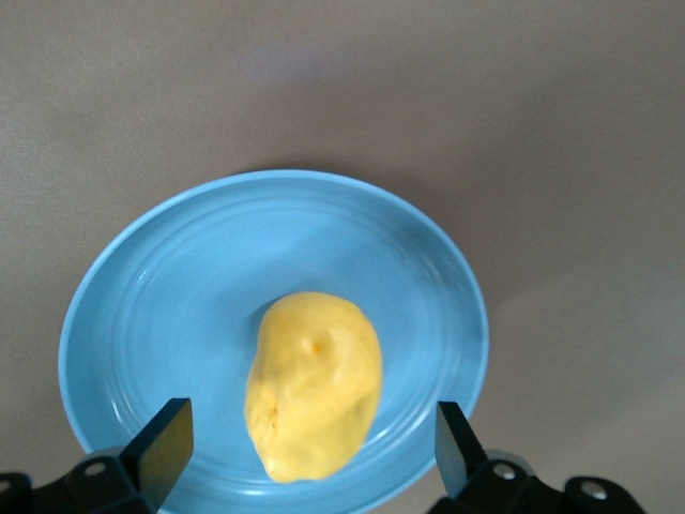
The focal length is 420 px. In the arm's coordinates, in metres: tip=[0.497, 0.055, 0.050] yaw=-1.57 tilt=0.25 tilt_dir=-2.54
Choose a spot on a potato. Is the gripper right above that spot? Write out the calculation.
Potato: pixel (313, 387)
Spot straight below the gripper: (315, 389)
Gap right in the image ≈ -0.001 m
Gap up in the image ≈ 0.001 m
Image right, in the arm's axes = (cos(yaw), sin(yaw)) = (cos(-1.57), sin(-1.57)) = (0.001, -1.000)
Image up, in the arm's axes = (-sin(yaw), cos(yaw)) = (1.000, 0.001)
Move = gap right * image right + gap up * image up = -0.001 * (0.001, -1.000) + 0.001 * (1.000, 0.001) = (0.001, 0.001) m
Goal = tip + move = (0.497, 0.055) + (0.001, 0.001) = (0.498, 0.056) m
Length of the move = sqrt(0.001^2 + 0.001^2) = 0.001 m
Lined up (within 0.02 m)? 0.001 < 0.02, so yes
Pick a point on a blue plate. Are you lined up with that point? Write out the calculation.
Blue plate: pixel (162, 311)
Spot straight below the gripper: (315, 389)
Gap right in the image ≈ -0.068 m
Gap up in the image ≈ 0.024 m
Image right, in the arm's axes = (cos(yaw), sin(yaw)) = (cos(-1.57), sin(-1.57)) = (0.001, -1.000)
Image up, in the arm's axes = (-sin(yaw), cos(yaw)) = (1.000, 0.001)
Move = gap right * image right + gap up * image up = -0.068 * (0.001, -1.000) + 0.024 * (1.000, 0.001) = (0.024, 0.068) m
Goal = tip + move = (0.497, 0.055) + (0.024, 0.068) = (0.521, 0.123) m
Length of the move = sqrt(0.024^2 + 0.068^2) = 0.072 m
Lined up (within 0.02 m)? 0.072 >= 0.02, so no
